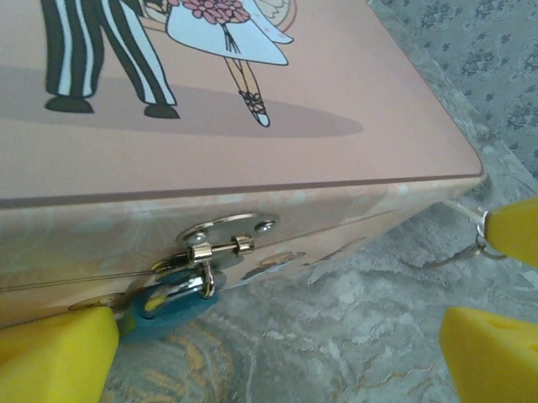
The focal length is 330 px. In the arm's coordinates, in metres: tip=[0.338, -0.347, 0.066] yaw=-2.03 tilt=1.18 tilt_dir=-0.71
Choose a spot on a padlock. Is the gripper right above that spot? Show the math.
Padlock: at (187, 286)
Spot straight below the gripper: (214, 360)
Error right in the image ~ -0.028 m
Error up in the image ~ 0.004 m
Image right, in the arm's axes = (cos(yaw), sin(yaw)) = (cos(-2.03), sin(-2.03)) = (-0.443, -0.896)
Image up, in the arm's axes = (-sin(yaw), cos(yaw)) = (0.896, -0.443)
Move = error right * image right + error up * image up = -0.028 * (-0.443, -0.896) + 0.004 * (0.896, -0.443) = (0.016, 0.023) m
Goal = tip + move = (0.338, -0.347) + (0.016, 0.023) = (0.354, -0.324) m
Length of the move = sqrt(0.016**2 + 0.023**2) = 0.028 m
Lined up (within 0.02 m)? 0.028 >= 0.02, so no
